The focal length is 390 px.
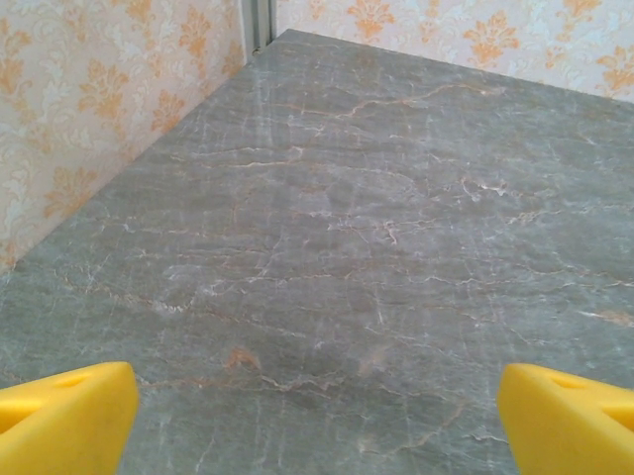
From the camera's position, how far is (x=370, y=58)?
47.3 cm

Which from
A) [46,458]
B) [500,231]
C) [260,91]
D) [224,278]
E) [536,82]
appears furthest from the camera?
[536,82]

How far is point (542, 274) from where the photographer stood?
270 millimetres

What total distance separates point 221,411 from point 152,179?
199 millimetres

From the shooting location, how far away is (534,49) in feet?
1.414

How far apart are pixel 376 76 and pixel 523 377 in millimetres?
422

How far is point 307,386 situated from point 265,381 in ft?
0.076

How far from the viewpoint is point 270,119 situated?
15.02 inches

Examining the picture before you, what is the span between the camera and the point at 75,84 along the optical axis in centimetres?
31.2

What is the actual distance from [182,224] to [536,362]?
0.824 ft

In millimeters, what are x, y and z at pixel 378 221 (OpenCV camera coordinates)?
(51, -13, 298)

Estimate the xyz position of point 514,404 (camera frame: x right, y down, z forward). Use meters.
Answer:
(0.046, 0.038, 0.088)

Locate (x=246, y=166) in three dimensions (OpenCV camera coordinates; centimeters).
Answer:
(-5.7, -6.1, 33.4)

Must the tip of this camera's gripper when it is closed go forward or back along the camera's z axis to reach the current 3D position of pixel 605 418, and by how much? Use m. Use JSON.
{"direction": "back", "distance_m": 0.028}

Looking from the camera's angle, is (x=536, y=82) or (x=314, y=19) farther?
(x=314, y=19)

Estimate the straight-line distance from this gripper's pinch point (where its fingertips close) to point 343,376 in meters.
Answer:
0.134

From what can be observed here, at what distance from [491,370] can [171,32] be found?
413 millimetres

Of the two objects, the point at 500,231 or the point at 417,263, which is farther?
the point at 500,231

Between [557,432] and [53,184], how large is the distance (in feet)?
1.211

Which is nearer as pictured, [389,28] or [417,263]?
[417,263]

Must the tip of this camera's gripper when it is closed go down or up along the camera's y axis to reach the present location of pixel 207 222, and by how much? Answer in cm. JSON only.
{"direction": "up", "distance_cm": 4.7}

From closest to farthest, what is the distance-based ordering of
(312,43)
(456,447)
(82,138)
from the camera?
(456,447), (82,138), (312,43)

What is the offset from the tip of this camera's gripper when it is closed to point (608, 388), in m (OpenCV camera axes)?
(0.058, -0.005, -0.017)

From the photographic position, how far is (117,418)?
87mm

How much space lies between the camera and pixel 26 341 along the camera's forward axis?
0.226 meters

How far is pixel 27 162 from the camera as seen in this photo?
29.4 cm

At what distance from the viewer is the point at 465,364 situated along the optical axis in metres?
0.226
